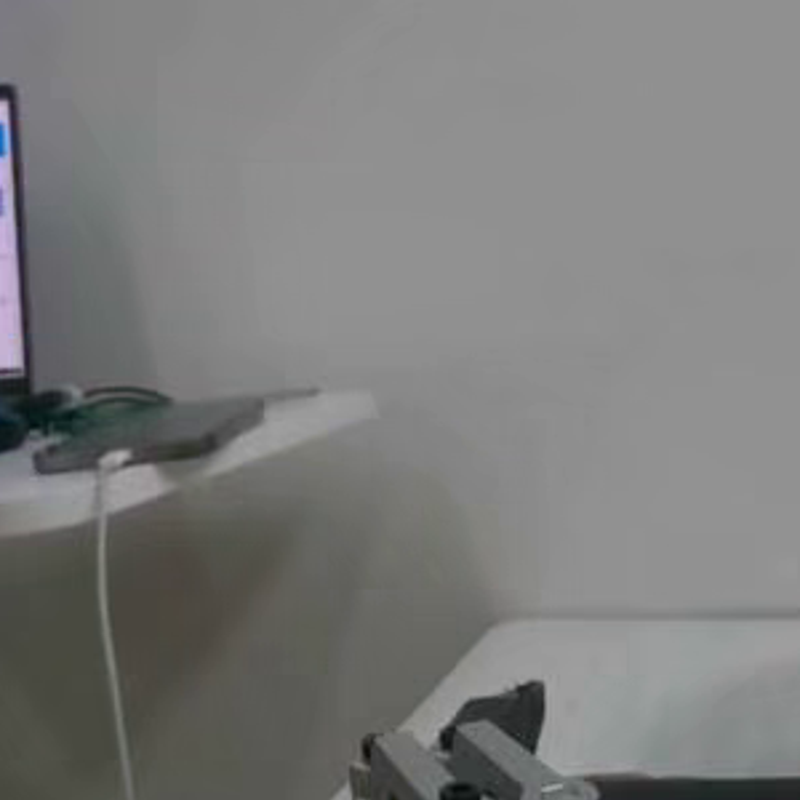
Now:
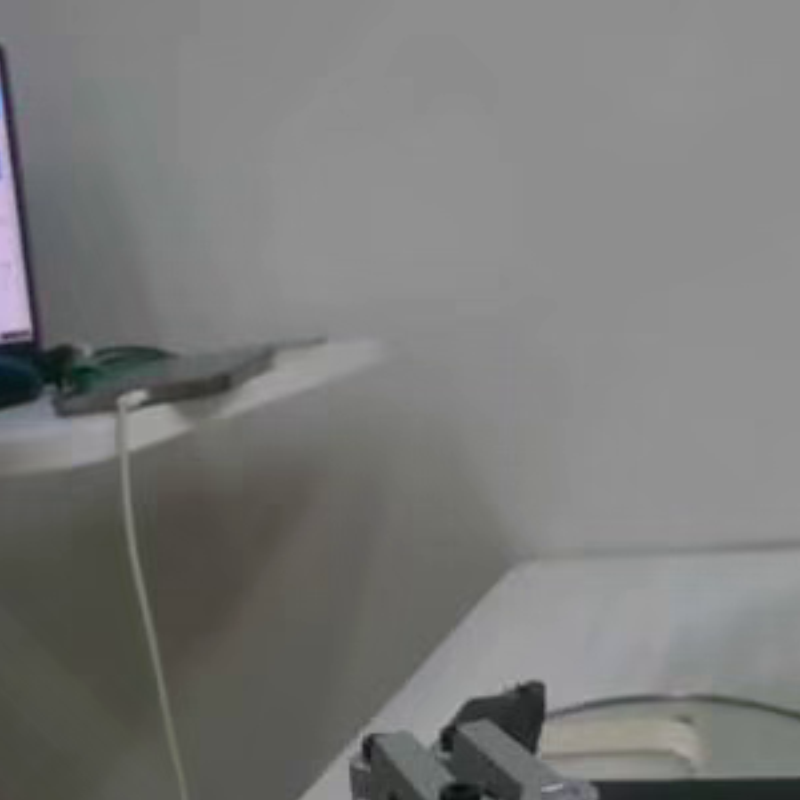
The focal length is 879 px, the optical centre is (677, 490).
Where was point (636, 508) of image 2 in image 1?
[624, 568]
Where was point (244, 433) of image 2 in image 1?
[227, 486]
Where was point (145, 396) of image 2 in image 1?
[128, 456]
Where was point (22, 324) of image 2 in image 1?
[14, 360]
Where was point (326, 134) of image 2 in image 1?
[331, 185]
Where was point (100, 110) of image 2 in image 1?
[107, 151]
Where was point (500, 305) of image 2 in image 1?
[496, 360]
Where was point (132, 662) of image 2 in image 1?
[104, 701]
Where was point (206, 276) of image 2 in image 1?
[203, 318]
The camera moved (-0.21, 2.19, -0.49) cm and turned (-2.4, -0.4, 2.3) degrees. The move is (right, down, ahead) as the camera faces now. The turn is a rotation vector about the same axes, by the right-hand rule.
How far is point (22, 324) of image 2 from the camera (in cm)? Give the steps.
In image 1: (14, 360)
Lens distortion: too large to triangulate
Estimated depth: about 67.5 cm
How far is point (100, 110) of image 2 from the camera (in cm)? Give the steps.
In image 1: (107, 151)
Lens distortion: too large to triangulate
Estimated depth: about 72.6 cm
